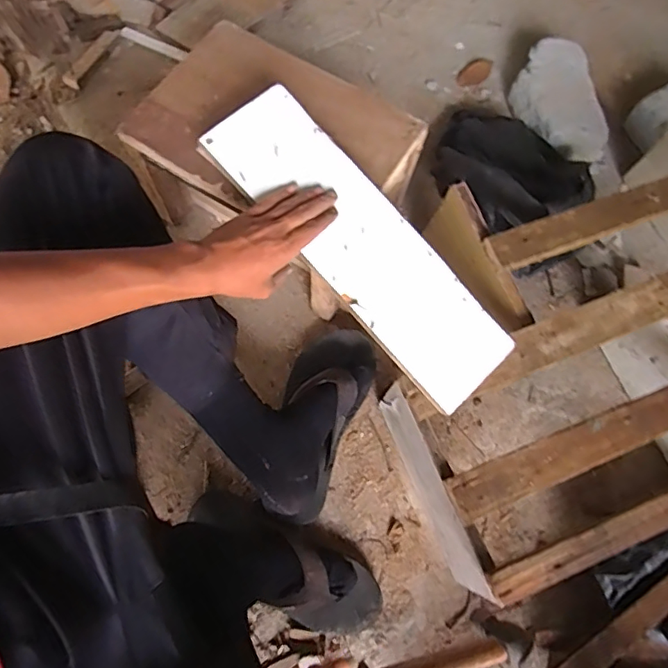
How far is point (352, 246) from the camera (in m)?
0.570
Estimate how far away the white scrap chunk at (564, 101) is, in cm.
87.3
